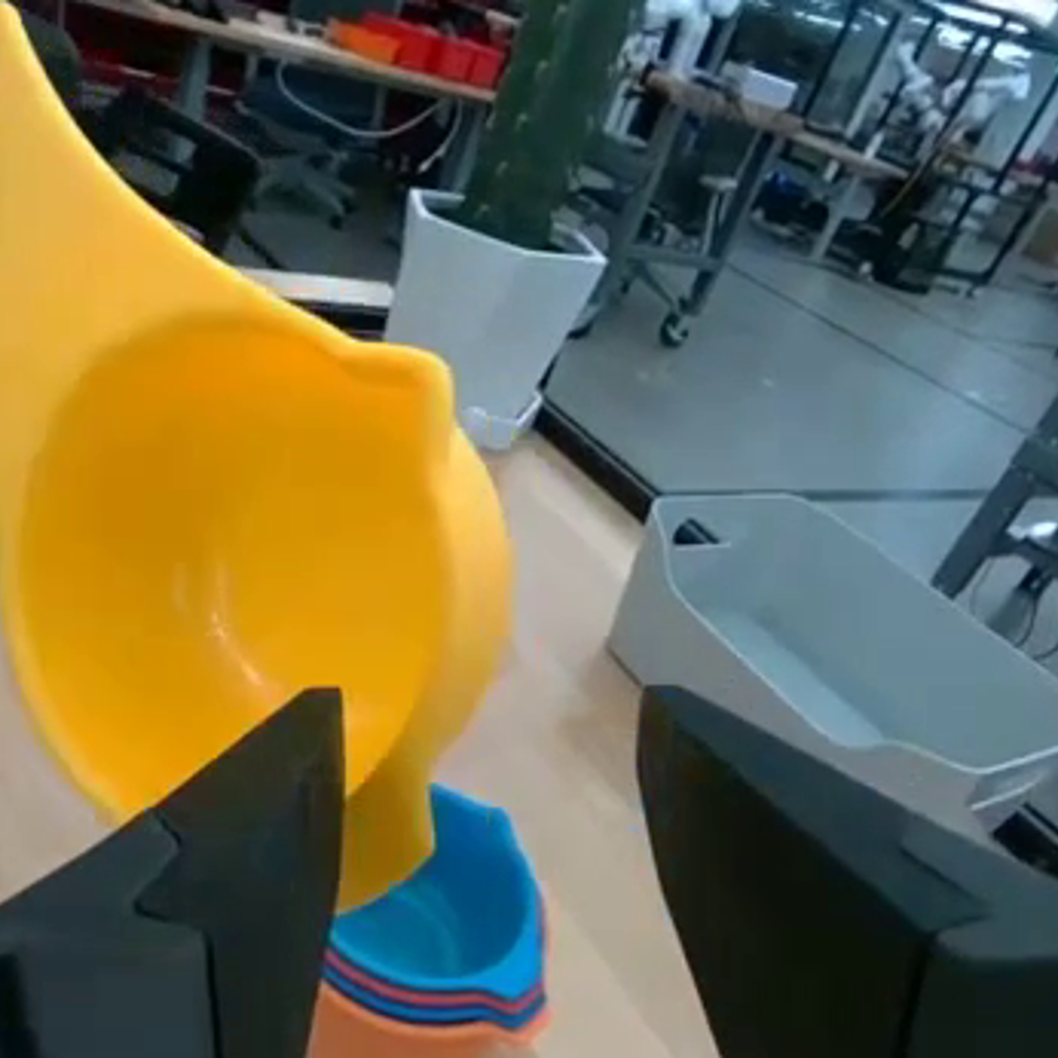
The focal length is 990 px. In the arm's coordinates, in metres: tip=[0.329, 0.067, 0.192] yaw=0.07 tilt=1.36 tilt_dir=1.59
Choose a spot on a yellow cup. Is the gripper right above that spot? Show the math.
Yellow cup: at (249, 548)
Going straight down, the gripper lands at: (476, 757)
Gap right in the picture ≈ -0.030 m
Gap up in the picture ≈ 0.036 m
Picture right, in the arm's axes = (cos(yaw), sin(yaw)) = (cos(0.07), sin(0.07)) = (0.998, 0.070)
Picture up, in the arm's axes = (-sin(yaw), cos(yaw)) = (-0.070, 0.998)
Move = gap right * picture right + gap up * picture up = -0.030 * (0.998, 0.070) + 0.036 * (-0.070, 0.998) = (-0.032, 0.034) m
Target = tip + move = (0.329, 0.067) + (-0.032, 0.034) = (0.297, 0.101) m
Length of the move = sqrt((-0.032)^2 + 0.034^2) = 0.047 m
Lined up (within 0.02 m)? 0.047 >= 0.02, so no
